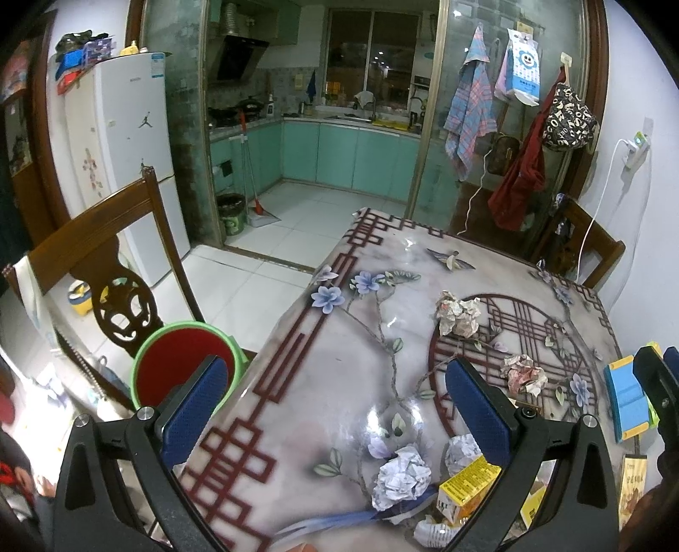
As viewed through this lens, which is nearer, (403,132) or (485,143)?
(485,143)

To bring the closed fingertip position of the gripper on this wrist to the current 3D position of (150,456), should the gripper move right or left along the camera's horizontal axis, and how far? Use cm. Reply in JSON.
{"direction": "left", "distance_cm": 4.8}

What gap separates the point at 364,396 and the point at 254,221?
194.7 cm

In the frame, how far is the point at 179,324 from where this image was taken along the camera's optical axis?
0.480m

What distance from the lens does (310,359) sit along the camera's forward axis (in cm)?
37.7

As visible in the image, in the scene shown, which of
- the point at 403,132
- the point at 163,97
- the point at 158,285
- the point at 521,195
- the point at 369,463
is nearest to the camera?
the point at 369,463

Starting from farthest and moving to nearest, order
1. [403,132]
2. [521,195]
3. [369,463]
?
[403,132] → [521,195] → [369,463]

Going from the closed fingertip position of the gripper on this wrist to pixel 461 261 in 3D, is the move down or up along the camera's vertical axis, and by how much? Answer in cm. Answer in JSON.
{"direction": "up", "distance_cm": 8.0}

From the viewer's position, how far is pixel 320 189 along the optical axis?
2717 millimetres

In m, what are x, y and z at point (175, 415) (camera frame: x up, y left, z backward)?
(-0.044, 0.052, -0.064)

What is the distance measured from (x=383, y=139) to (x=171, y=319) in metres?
2.338

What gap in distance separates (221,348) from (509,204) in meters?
1.174

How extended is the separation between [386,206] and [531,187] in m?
1.822

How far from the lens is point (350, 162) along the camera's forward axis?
250.9 centimetres

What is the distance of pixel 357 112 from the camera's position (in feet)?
8.349

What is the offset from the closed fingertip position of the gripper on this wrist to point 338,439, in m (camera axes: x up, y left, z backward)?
(-0.169, -0.005, -0.157)

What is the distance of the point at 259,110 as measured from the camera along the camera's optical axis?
217.2 centimetres

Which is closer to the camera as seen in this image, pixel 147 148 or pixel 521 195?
pixel 521 195

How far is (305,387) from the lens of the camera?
0.340 meters

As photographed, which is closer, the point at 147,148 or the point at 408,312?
the point at 408,312

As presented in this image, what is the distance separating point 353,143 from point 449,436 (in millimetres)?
2604

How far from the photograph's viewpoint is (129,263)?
130.5cm

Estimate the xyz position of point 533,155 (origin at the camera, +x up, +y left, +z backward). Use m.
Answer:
(0.480, -0.771, -0.708)

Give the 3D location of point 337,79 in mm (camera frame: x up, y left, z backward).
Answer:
(2373, -25, -2432)

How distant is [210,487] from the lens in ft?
0.700

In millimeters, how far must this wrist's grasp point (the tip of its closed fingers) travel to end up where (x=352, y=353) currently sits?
273

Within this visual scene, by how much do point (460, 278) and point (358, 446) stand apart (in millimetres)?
434
